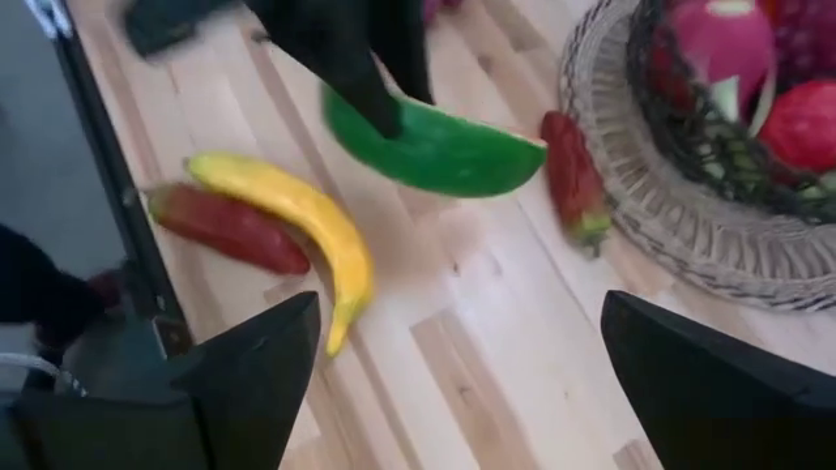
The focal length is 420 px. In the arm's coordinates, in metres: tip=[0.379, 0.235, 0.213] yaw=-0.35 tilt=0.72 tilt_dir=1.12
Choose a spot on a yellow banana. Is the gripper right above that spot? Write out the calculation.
Yellow banana: pixel (239, 176)
Going straight down, the gripper lands at: (411, 364)
Error right in the image ≈ -0.131 m
Error up in the image ≈ 0.130 m
Image right, in the arm's axes = (cos(yaw), sin(yaw)) = (cos(-0.35), sin(-0.35)) = (0.939, -0.343)
Image up, in the arm's axes = (-sin(yaw), cos(yaw)) = (0.343, 0.939)
Move = error right * image right + error up * image up = -0.131 * (0.939, -0.343) + 0.130 * (0.343, 0.939) = (-0.078, 0.167) m
New position = tip + move = (0.379, 0.235) + (-0.078, 0.167) = (0.301, 0.402) m
Length of the move = sqrt((-0.078)^2 + 0.167^2) = 0.184 m
Lined up (within 0.02 m)? 0.184 >= 0.02, so no
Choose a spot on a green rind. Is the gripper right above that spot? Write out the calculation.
Green rind: pixel (453, 157)
Going straight down, the gripper lands at: (411, 364)
Error right in the image ≈ 0.015 m
Error up in the image ≈ 0.101 m
Image right, in the arm's axes = (cos(yaw), sin(yaw)) = (cos(-0.35), sin(-0.35)) = (0.939, -0.343)
Image up, in the arm's axes = (-sin(yaw), cos(yaw)) = (0.343, 0.939)
Move = error right * image right + error up * image up = 0.015 * (0.939, -0.343) + 0.101 * (0.343, 0.939) = (0.049, 0.090) m
New position = tip + move = (0.379, 0.235) + (0.049, 0.090) = (0.428, 0.325) m
Length of the move = sqrt(0.049^2 + 0.090^2) = 0.102 m
Lined up (within 0.02 m)? 0.102 >= 0.02, so no
